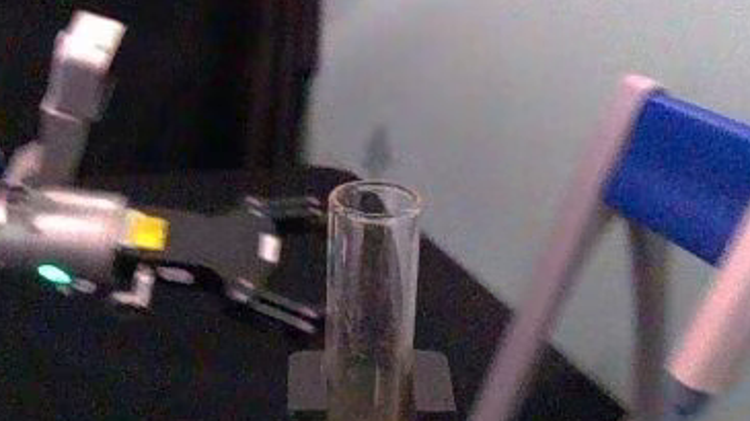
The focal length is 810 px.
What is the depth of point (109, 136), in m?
1.063
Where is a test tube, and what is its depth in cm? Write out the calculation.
Location: (372, 241)
Edge pixels: (325, 359), (409, 362)
Apparent size = sqrt((409 - 325)^2 + (362 - 359)^2) = 84 px
True size ≈ 1.5 cm
Distance = focal length * true size / apparent size = 810 * 1.5 / 84 = 14.5 cm
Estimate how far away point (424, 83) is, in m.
0.872
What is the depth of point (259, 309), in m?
0.484
